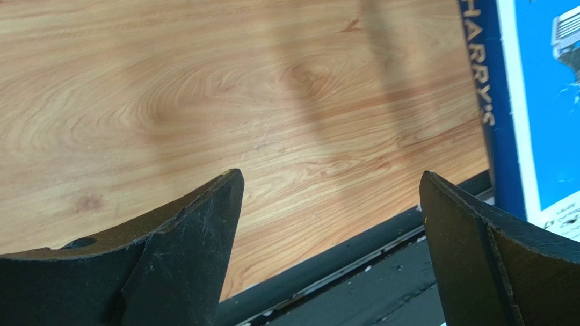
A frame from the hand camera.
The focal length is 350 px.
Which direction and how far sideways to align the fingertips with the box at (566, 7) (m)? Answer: Right 0.121 metres.
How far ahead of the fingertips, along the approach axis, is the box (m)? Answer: 0.086 metres.
